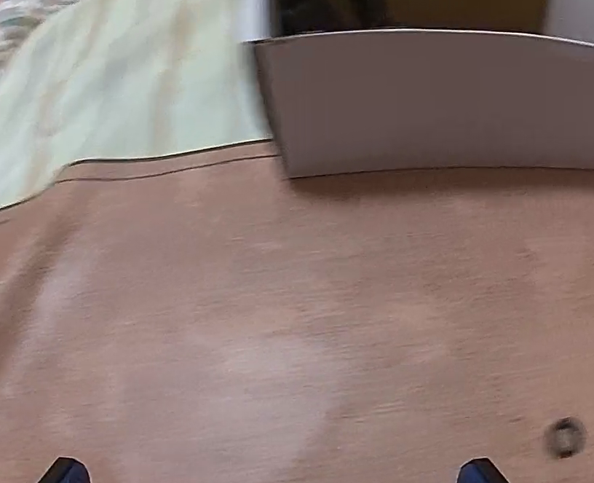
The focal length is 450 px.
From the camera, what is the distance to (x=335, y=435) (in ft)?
0.436

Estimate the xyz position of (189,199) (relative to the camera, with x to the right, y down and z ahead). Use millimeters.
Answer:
(-46, -19, 191)

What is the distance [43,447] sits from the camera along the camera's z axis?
0.136m

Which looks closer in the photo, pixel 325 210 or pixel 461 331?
pixel 461 331

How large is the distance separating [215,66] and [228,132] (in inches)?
2.36

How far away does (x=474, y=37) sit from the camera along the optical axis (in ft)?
0.425

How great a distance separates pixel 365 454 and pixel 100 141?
199 millimetres

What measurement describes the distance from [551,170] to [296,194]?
4.72 inches

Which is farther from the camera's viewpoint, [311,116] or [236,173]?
[236,173]

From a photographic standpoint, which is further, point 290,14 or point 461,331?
point 290,14

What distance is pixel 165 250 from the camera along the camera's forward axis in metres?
0.178

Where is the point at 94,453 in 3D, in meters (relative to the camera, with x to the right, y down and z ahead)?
(-0.073, 0.073, 0.134)

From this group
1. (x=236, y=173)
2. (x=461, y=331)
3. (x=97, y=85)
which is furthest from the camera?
(x=97, y=85)

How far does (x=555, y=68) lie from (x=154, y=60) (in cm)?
22.3

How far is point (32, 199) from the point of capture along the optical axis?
20.5 cm

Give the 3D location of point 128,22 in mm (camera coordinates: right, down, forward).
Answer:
(-124, -176, 300)

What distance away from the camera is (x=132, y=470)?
5.13 inches

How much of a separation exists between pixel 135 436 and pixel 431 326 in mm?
111

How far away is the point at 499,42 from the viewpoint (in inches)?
5.14

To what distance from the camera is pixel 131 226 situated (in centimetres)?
18.7

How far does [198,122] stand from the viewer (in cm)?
21.8

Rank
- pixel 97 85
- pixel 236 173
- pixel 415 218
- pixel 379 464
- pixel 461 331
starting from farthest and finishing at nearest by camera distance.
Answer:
pixel 97 85 → pixel 236 173 → pixel 415 218 → pixel 461 331 → pixel 379 464
